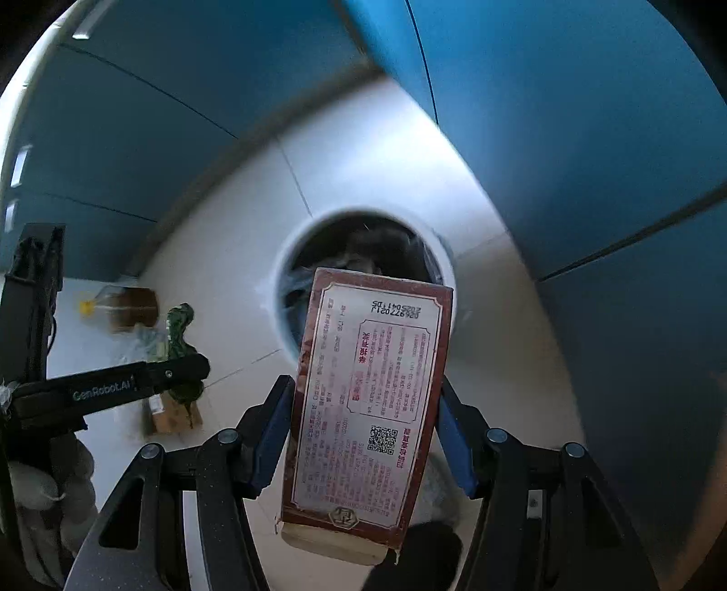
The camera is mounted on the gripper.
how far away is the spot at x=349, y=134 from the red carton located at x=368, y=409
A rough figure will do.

28 inches

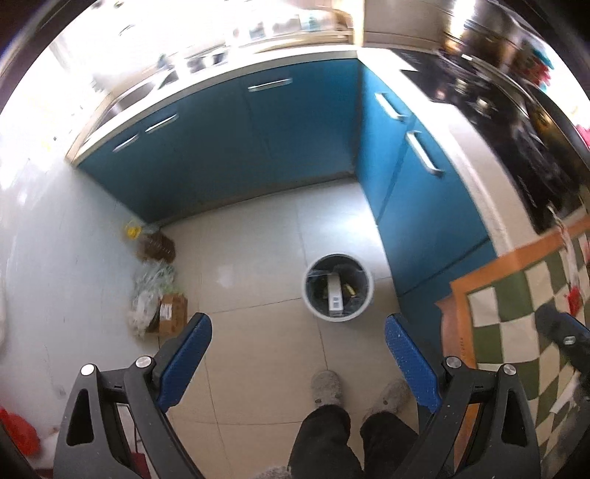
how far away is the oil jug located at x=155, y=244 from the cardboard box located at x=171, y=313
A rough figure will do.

15 inches

